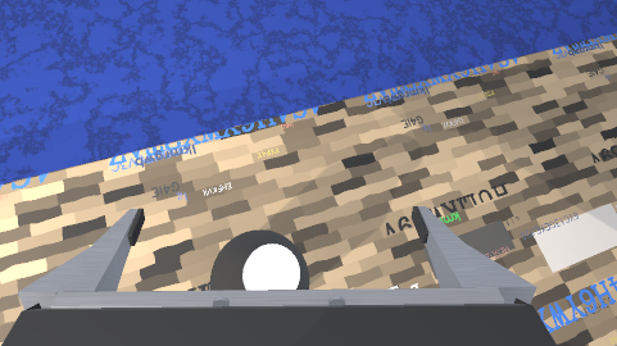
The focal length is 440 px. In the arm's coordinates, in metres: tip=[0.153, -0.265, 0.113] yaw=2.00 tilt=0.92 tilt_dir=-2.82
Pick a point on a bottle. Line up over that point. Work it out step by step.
Bottle: at (261, 265)
Where the gripper would land if lowered straight down: (254, 246)
Gap right in the image ≈ 0.001 m
Gap up in the image ≈ -0.015 m
Image right, in the arm's axes = (cos(yaw), sin(yaw)) = (cos(2.00), sin(2.00)) = (-0.416, 0.909)
Image up, in the arm's axes = (-sin(yaw), cos(yaw)) = (-0.909, -0.416)
Move = gap right × image right + gap up × image up = 0.001 × (-0.416, 0.909) + (-0.015) × (-0.909, -0.416) = (0.013, 0.007) m
New position = tip + move = (0.153, -0.265) + (0.013, 0.007) = (0.166, -0.258) m
Distance to move = √(0.013² + 0.007²) = 0.015 m
Lined up before the move (within 0.02 m)? 0.015 < 0.02, so yes
